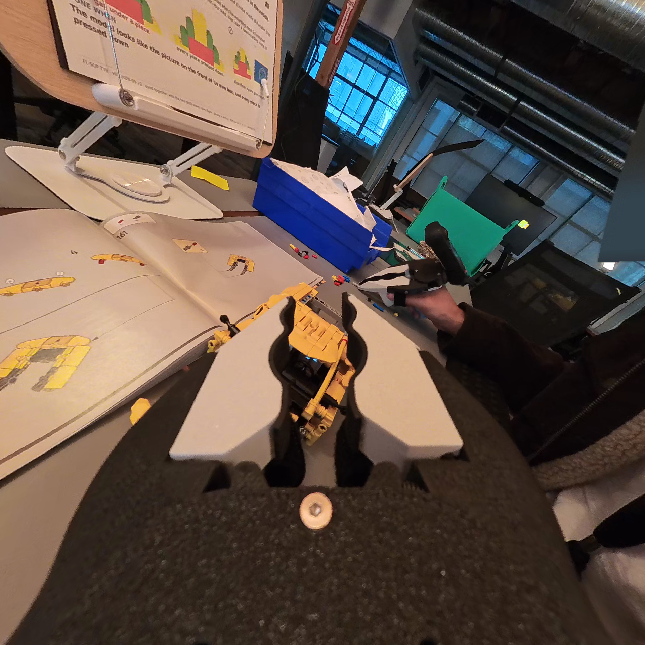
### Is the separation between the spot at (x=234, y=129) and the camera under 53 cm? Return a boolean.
true

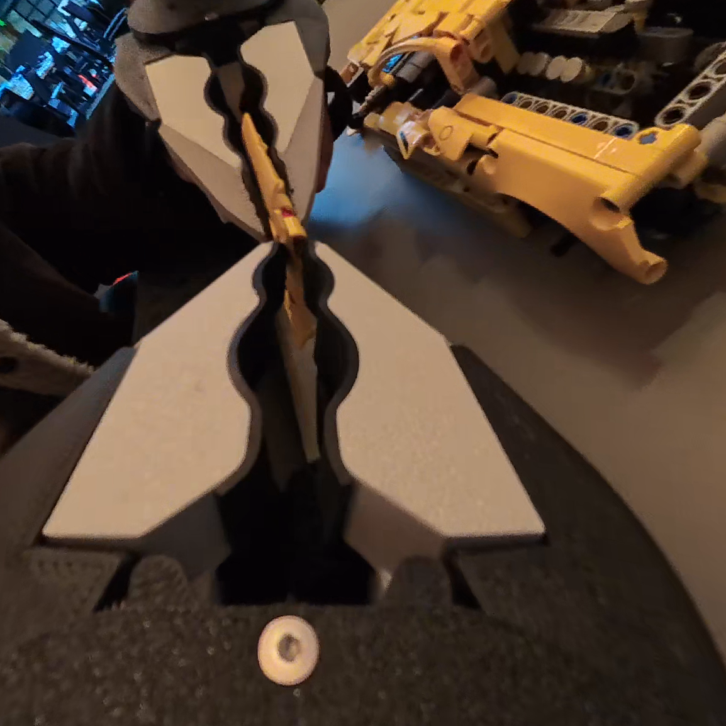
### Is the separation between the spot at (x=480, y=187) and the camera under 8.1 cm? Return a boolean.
false

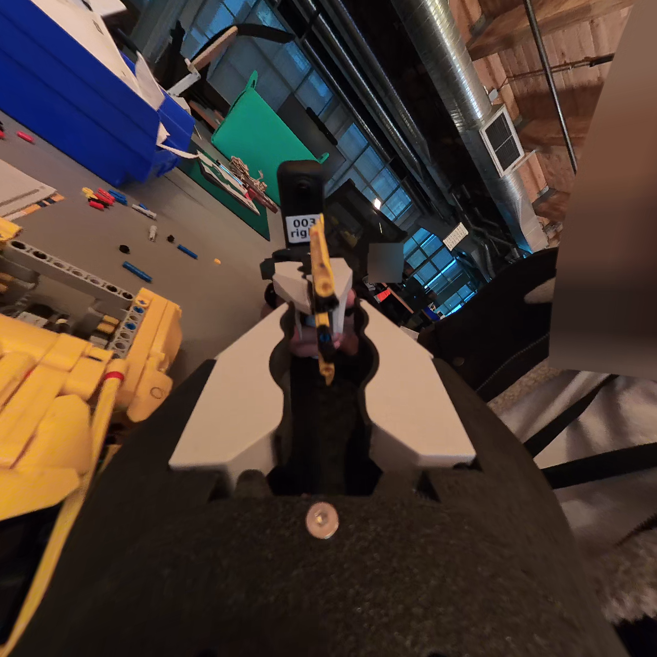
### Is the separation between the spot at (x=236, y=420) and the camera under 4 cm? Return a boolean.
false

